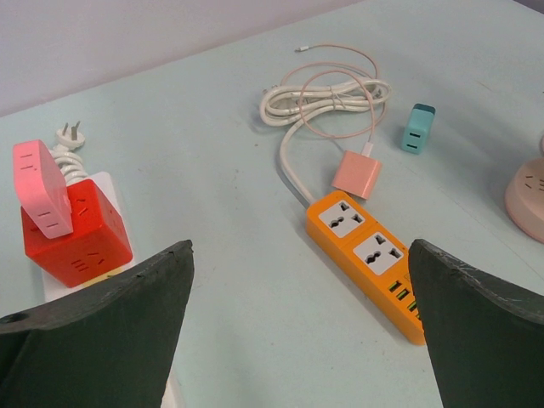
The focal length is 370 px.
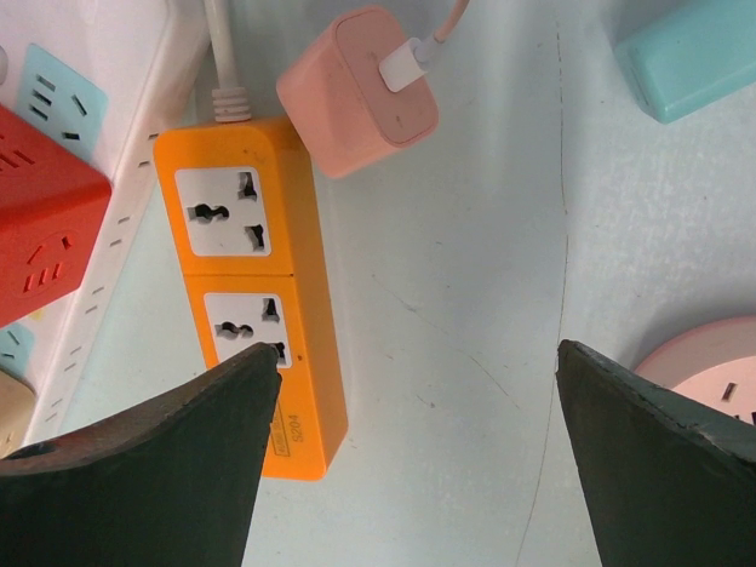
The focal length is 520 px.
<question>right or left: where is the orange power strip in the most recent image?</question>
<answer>left</answer>
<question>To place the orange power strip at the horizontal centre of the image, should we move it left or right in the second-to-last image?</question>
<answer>left</answer>
